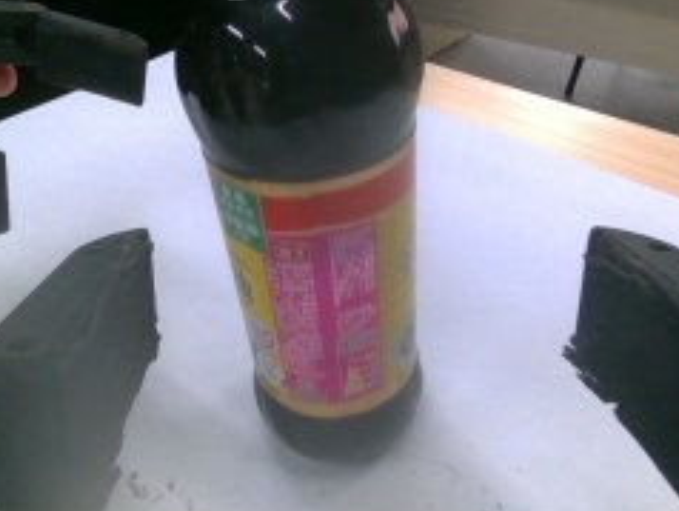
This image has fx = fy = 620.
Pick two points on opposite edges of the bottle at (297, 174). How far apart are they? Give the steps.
Physical size ~ 5.5 cm
Opposite edges: (209, 174), (412, 174)
Size in the image = 412 - 209 = 203 px
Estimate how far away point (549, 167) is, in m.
0.38
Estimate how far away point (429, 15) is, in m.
1.68
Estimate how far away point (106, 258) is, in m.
0.08
